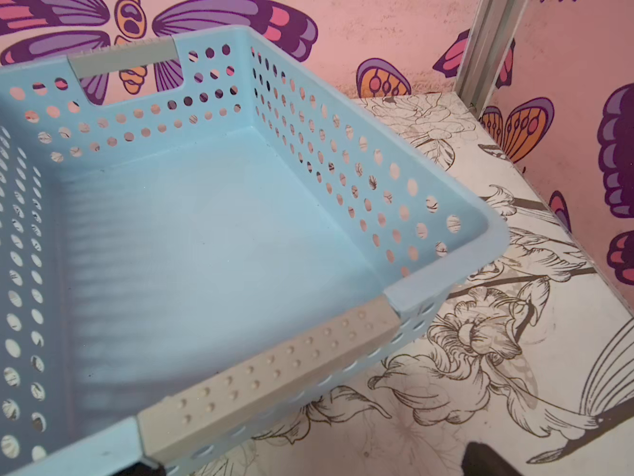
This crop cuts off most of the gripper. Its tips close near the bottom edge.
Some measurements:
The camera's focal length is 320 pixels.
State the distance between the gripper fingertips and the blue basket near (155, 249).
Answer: 0.19 m
